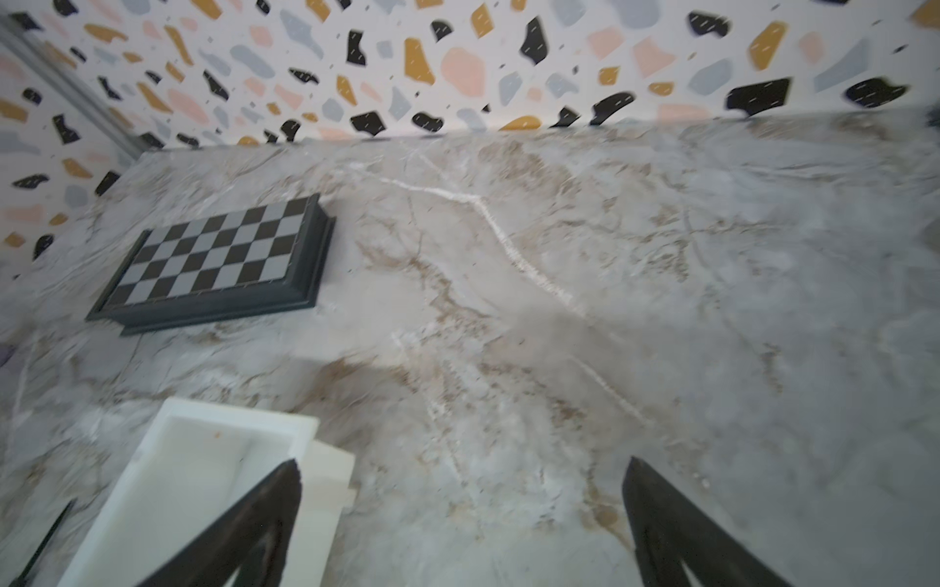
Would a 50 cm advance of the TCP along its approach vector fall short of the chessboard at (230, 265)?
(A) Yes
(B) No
(B)
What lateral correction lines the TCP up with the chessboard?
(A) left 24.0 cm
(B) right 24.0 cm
(A)
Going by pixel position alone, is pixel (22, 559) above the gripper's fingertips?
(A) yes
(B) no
(B)
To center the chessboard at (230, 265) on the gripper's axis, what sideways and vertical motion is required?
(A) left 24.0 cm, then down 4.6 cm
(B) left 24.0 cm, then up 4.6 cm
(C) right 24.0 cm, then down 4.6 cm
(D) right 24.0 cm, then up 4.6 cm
(A)
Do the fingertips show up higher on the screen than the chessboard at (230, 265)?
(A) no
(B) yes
(A)
